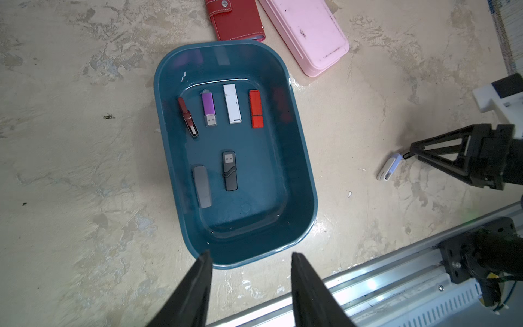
the lilac-white drive seen at (389, 167) depth (from camera) (centimeters): 32.7
true width of the teal storage box seen at (300, 170) (centimeters): 16.4
longest side of the teal storage box seen at (300, 170) (centimeters): 24.3
depth to the teal storage box seen at (300, 170) (centimeters): 25.0
